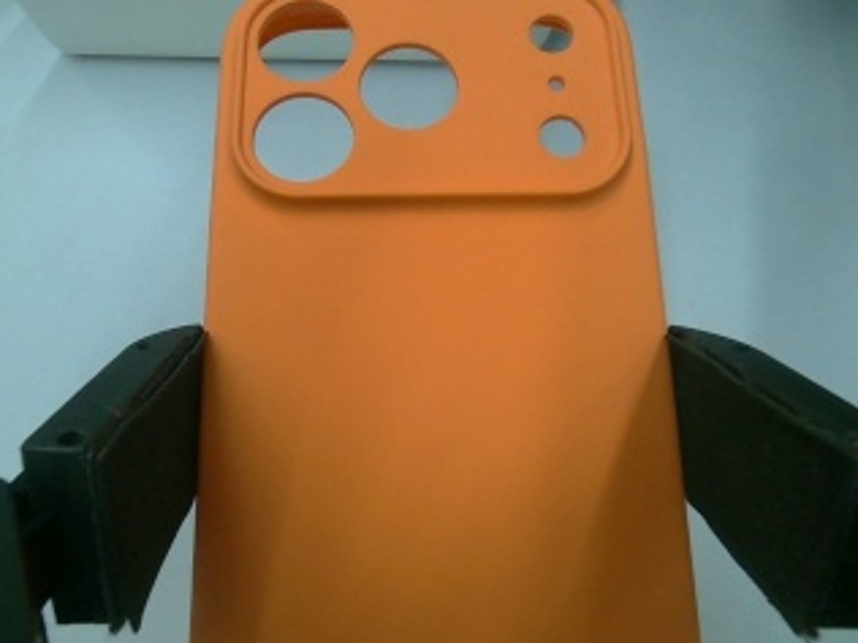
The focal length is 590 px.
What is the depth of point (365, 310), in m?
0.085
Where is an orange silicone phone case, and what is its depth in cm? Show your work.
Location: (443, 508)
Edge pixels: (207, 325), (663, 325)
Apparent size = 663 − 207 = 456 px
Physical size ≈ 6.6 cm
Depth = focal length × physical size ÷ apparent size = 590 × 6.6 ÷ 456 = 8.5 cm
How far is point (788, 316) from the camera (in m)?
0.181
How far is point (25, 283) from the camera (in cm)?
24.7
